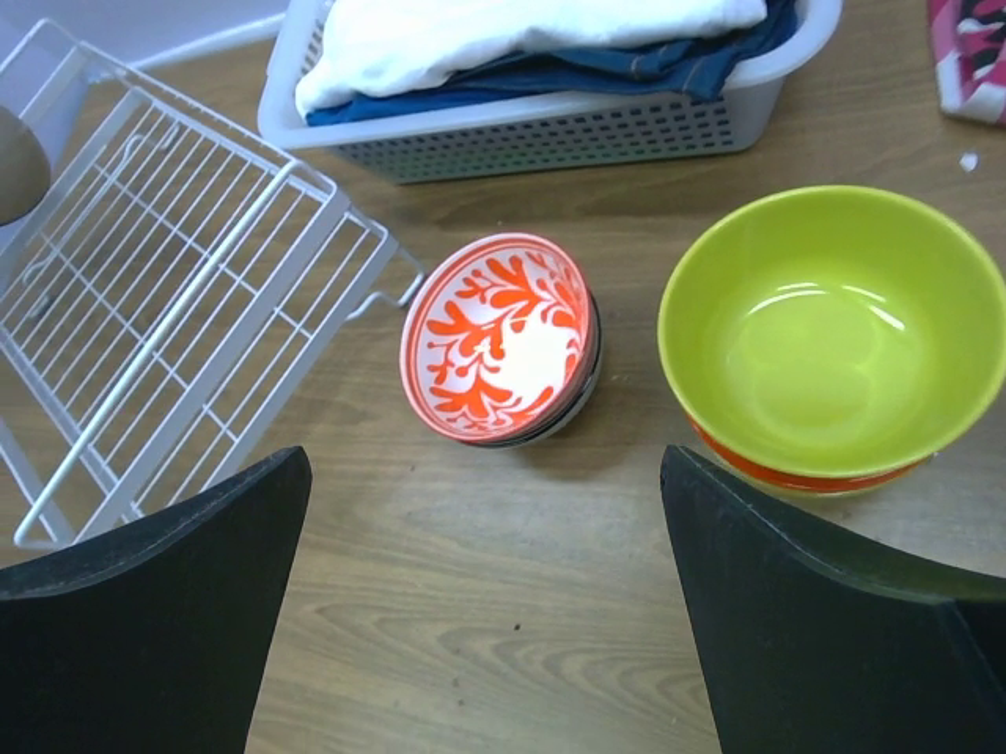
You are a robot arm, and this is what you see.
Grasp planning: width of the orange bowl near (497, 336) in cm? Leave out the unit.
11.3
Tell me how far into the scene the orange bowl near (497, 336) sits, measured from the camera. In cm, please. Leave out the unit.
36.9
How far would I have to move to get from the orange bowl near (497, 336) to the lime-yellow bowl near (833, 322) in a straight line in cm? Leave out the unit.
18.2
